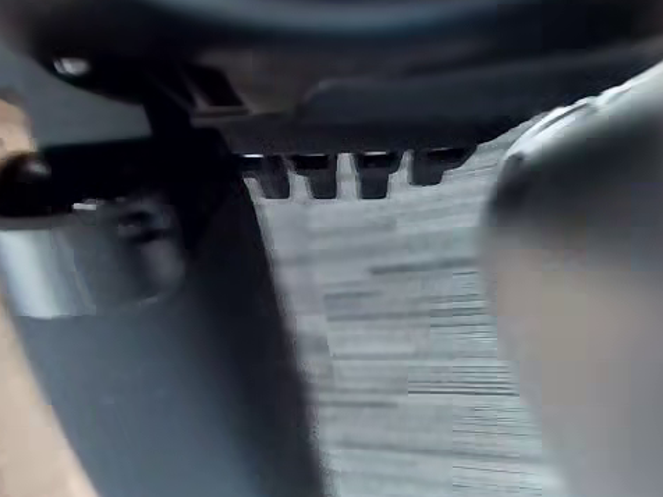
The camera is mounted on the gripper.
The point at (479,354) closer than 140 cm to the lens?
yes
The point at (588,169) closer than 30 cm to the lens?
yes
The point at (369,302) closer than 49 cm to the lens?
no
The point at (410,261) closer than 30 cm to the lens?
no
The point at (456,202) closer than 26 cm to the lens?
no
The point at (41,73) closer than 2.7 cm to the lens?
no
